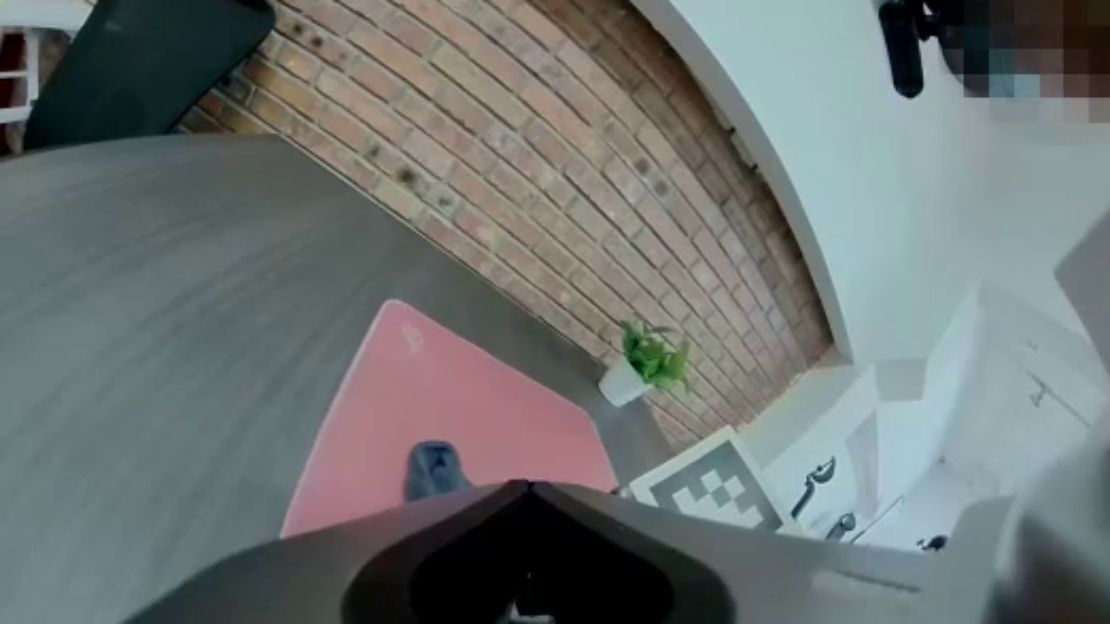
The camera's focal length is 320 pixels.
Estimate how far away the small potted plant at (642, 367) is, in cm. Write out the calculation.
Physical size ≈ 15.2 cm
Opposite edges: (619, 358), (682, 383)
Size in pixels = √((682 − 619)² + (383 − 358)²) = 68 px
Distance from the camera = focal length × physical size ÷ size in pixels = 320 × 15.2 ÷ 68 = 71.5 cm
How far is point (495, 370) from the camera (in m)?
0.466
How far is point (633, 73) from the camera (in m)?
0.560
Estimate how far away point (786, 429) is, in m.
1.057
